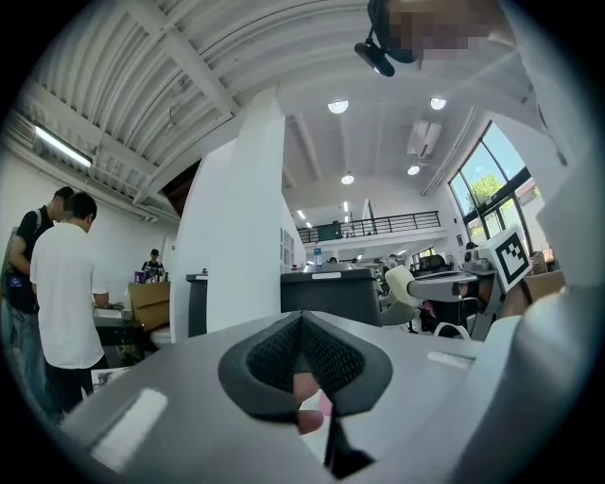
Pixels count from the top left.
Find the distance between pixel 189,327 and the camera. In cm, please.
Approximately 76.1 centimetres.
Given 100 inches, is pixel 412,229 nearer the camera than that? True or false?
False.
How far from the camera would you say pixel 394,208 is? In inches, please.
Approximately 253.6 inches.
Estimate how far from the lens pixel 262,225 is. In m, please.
Approximately 0.565 metres.
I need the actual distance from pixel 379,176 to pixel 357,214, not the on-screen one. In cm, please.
Approximately 240.9 centimetres.
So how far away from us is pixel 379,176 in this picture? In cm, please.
Approximately 665.4 centimetres.
